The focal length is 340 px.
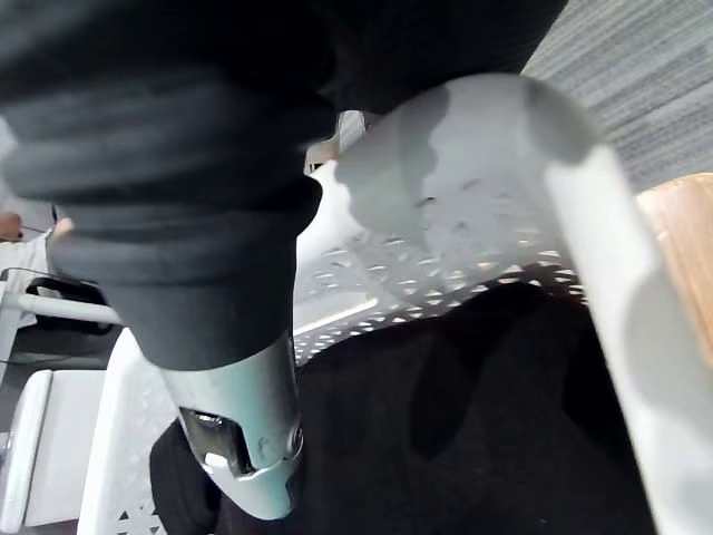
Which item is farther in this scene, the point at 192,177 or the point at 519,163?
the point at 519,163

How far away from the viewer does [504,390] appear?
0.12 metres

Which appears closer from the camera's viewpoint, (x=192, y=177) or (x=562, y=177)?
(x=192, y=177)

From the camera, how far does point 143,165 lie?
0.150 ft

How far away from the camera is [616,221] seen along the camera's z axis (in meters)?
0.07

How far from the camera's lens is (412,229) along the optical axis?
9.7 centimetres

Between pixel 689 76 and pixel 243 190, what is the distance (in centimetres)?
73.0

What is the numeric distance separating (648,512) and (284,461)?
0.08 m

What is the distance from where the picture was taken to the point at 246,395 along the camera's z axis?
0.07 m

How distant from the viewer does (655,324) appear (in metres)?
0.06

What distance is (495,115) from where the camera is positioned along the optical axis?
0.255 ft

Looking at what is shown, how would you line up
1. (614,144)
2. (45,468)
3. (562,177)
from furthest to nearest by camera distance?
(614,144), (45,468), (562,177)

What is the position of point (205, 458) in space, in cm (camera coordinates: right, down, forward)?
(-2.9, 3.7, 6.9)

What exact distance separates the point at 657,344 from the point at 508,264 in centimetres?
8.2

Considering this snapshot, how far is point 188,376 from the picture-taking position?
60 mm

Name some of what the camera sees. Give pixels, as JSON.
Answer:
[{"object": "black garment", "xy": [446, 425]}]

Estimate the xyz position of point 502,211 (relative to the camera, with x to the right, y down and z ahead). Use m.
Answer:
(0.054, -0.024, 0.117)
